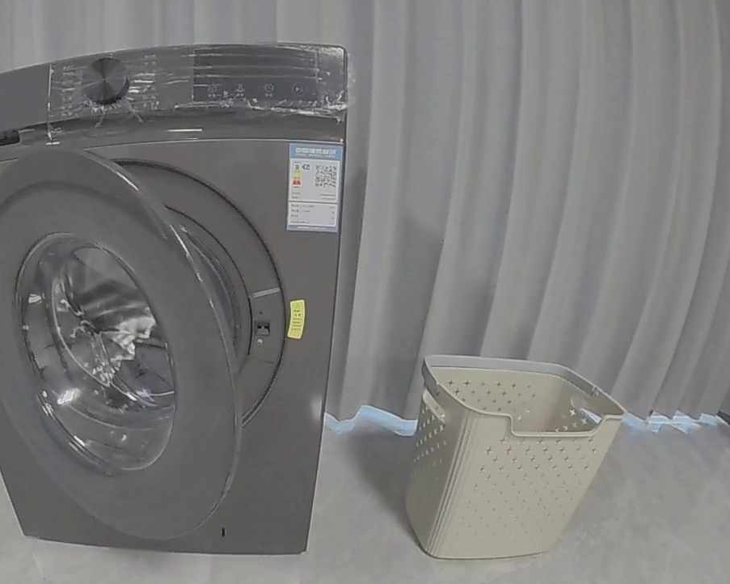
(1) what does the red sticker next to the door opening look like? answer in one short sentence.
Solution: the sticker next to the door opening is actually yellow, not red, and it's a small upright strip.
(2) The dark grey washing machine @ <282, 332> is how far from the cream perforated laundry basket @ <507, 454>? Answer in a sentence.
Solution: The dark grey washing machine @ <282, 332> lies at a distance from the cream perforated laundry basket @ <507, 454> of about 444 millimeters.
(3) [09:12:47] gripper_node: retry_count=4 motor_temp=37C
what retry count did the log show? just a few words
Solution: 4 retries
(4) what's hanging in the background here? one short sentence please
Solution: there's a pale grey pleated curtain hanging across the background.
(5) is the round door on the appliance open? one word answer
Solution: yes
